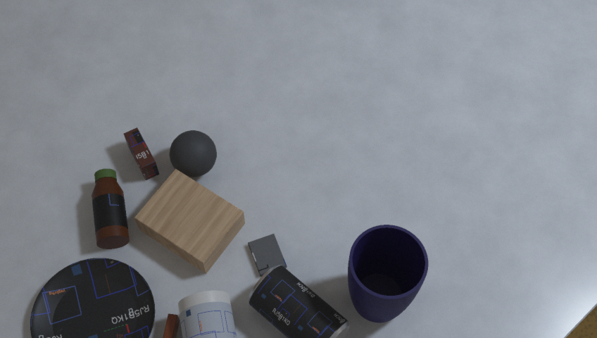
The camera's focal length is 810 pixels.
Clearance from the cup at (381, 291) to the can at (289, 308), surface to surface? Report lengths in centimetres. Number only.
2.1
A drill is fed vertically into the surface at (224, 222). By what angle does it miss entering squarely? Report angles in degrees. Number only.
0
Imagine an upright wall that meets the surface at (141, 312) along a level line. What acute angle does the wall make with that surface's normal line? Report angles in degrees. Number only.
23
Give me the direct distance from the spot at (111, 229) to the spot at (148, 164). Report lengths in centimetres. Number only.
10.8
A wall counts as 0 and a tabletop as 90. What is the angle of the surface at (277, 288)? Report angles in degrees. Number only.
87
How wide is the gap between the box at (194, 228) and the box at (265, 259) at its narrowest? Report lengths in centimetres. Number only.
2.2
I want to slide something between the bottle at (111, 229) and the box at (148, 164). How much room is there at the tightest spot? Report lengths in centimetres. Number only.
3.3
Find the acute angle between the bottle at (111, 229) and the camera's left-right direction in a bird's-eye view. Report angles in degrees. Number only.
78
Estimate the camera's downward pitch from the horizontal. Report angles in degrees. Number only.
62
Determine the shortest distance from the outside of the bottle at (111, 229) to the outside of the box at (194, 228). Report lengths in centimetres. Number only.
1.2
